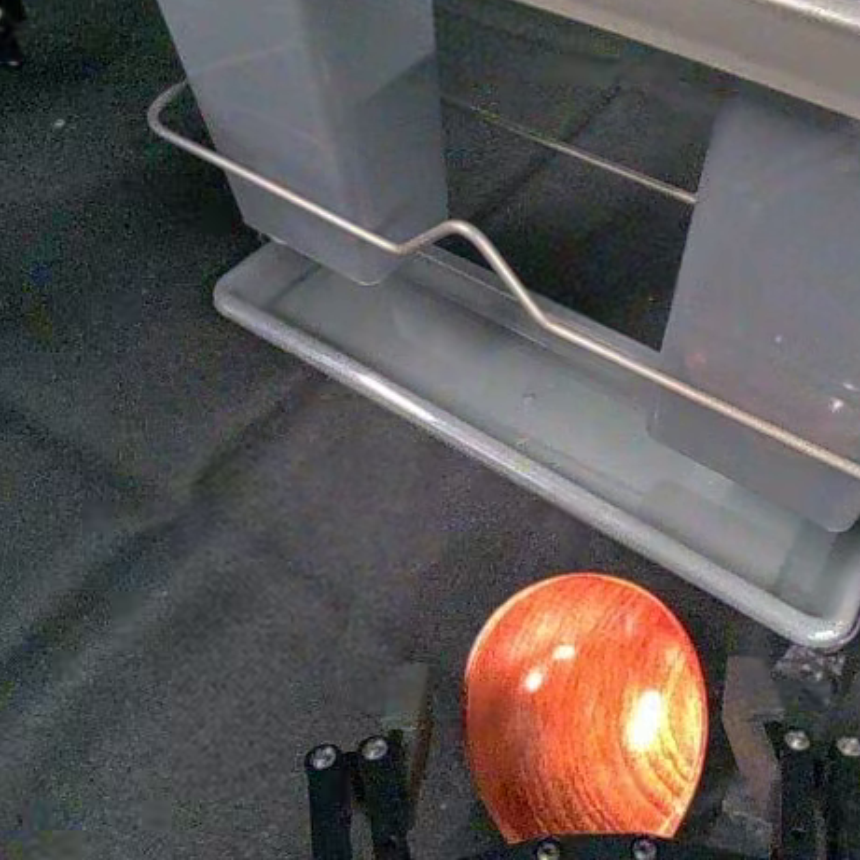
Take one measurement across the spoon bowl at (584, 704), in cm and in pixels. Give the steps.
Actual size ≈ 6.0 cm
Edge pixels: (463, 711), (707, 702)
Size in pixels = √((707 − 463)² + (711 − 702)²) = 244 px
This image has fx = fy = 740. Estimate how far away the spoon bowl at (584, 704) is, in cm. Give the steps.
Depth = focal length × actual size ÷ size in pixels = 740 × 6.0 ÷ 244 = 18.2 cm
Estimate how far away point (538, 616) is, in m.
0.19
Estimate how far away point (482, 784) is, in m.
0.17
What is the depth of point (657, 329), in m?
0.29
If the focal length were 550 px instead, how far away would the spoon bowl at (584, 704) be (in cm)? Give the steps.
Depth = focal length × actual size ÷ size in pixels = 550 × 6.0 ÷ 244 = 13.5 cm
